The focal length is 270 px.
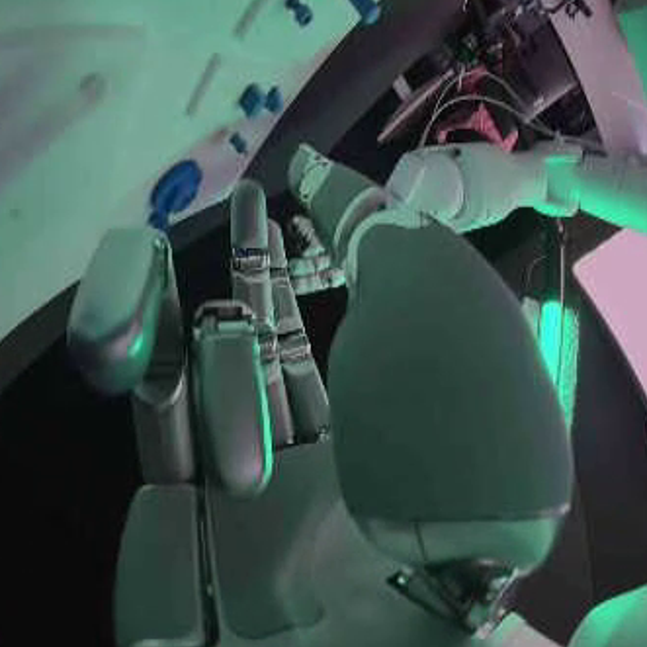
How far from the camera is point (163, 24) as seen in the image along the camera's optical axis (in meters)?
0.092

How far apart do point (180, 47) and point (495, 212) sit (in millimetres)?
418

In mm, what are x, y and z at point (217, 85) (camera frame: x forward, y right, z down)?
(170, -90, -153)

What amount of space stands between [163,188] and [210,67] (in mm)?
115

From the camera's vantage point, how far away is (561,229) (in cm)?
46.4

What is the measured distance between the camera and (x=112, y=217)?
0.195 m

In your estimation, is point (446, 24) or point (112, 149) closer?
point (112, 149)

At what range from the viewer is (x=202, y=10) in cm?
10.2

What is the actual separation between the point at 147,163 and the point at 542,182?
0.567 metres

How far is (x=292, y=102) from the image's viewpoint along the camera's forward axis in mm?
300

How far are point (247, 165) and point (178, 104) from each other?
225 millimetres

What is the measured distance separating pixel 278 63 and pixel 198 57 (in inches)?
3.82

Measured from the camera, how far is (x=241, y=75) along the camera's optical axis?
17.9cm

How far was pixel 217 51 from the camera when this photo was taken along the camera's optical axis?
140 mm

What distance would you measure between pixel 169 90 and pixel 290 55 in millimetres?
128

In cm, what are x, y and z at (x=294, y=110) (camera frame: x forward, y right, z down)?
(33.0, -4.6, -24.6)

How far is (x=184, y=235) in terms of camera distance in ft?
1.255

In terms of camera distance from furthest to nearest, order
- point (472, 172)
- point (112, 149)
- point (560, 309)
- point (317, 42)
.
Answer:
1. point (560, 309)
2. point (472, 172)
3. point (317, 42)
4. point (112, 149)

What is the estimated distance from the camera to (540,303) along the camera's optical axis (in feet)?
1.563

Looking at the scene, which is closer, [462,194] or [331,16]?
[331,16]

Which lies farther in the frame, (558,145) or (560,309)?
(560,309)

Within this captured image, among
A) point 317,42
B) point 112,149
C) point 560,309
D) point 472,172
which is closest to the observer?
point 112,149

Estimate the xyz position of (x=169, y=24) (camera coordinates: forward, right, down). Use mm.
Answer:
(94, -92, -131)
